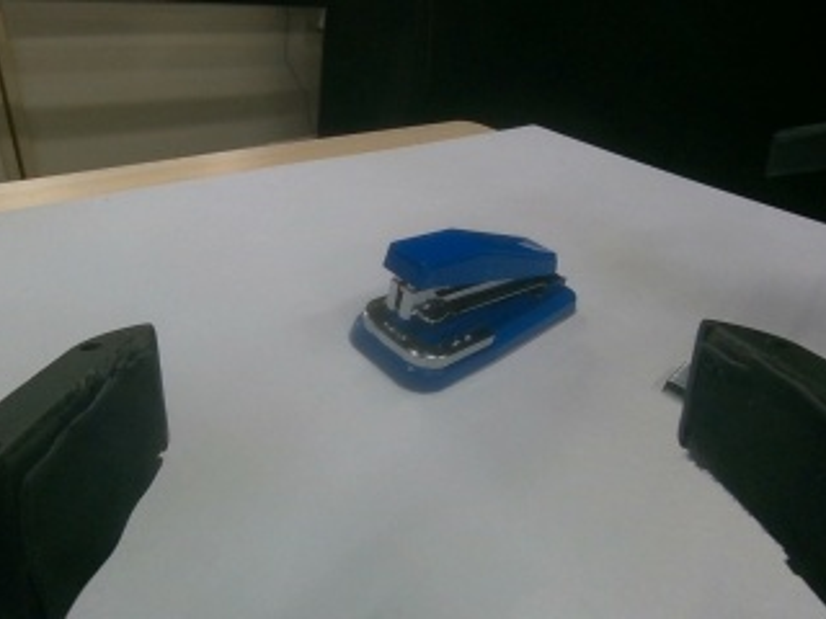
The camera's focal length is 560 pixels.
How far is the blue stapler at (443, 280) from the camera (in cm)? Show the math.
True size: about 6.9 cm
Opposite edges: (419, 234), (487, 362)
Apparent size = sqrt((487 - 419)^2 + (362 - 234)^2) = 145 px
Depth = focal length * true size / apparent size = 560 * 6.9 / 145 = 26.6 cm
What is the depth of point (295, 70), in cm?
171.8
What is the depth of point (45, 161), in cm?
135.8
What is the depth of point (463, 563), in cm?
18.4
